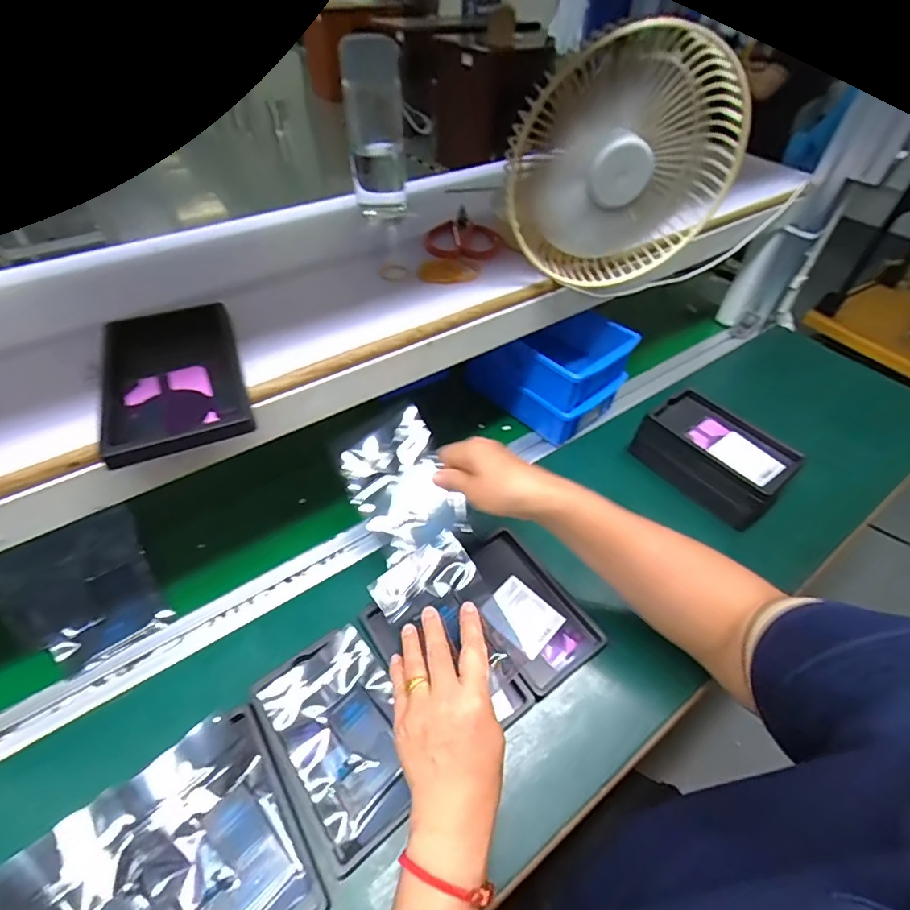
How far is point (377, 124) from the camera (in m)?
0.488
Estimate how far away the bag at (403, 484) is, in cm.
47.3
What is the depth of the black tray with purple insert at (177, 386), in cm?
36.0
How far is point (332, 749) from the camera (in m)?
0.391
